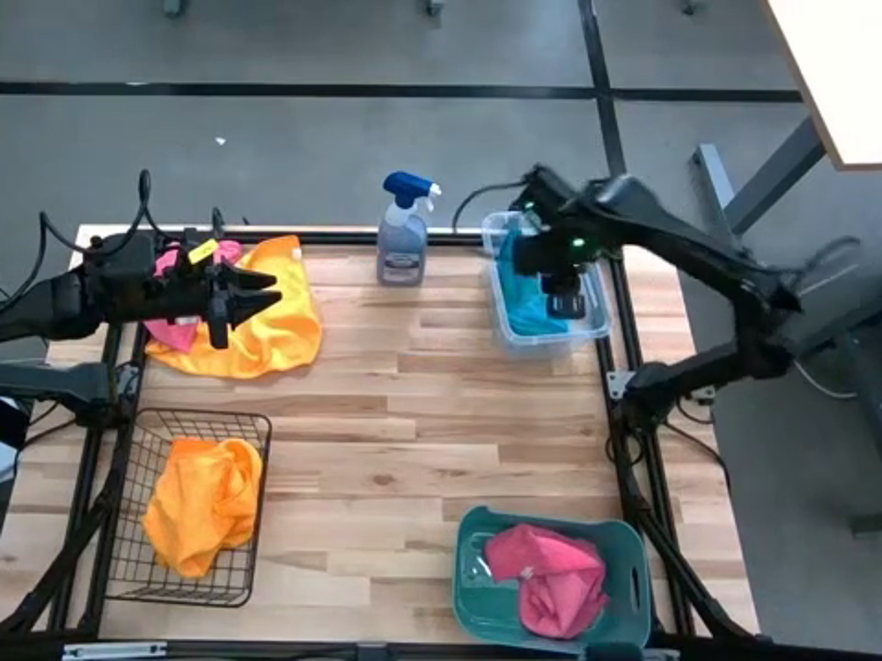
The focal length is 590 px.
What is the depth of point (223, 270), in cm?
78.0
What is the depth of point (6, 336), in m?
0.702
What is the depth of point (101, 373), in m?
0.923
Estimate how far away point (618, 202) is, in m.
0.698
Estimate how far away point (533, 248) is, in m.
0.850
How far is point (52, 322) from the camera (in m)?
0.679
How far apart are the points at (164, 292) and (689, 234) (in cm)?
62.8
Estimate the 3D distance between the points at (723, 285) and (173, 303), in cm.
64.8
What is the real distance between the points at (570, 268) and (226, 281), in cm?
48.8
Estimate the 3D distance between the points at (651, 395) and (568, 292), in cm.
21.3
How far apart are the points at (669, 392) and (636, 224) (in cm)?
31.6
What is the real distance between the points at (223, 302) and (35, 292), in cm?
22.5
